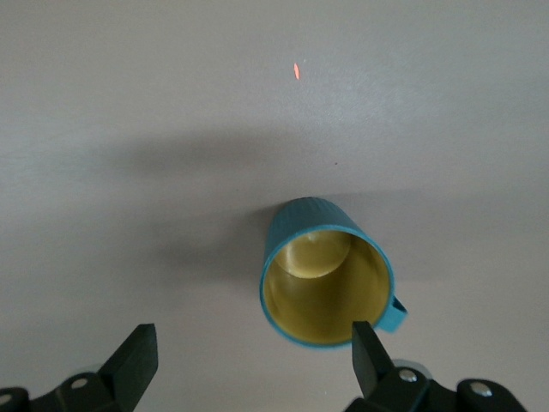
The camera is 11 inches above the table.
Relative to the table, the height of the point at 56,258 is 0 inches.
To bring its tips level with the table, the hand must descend 5 inches.
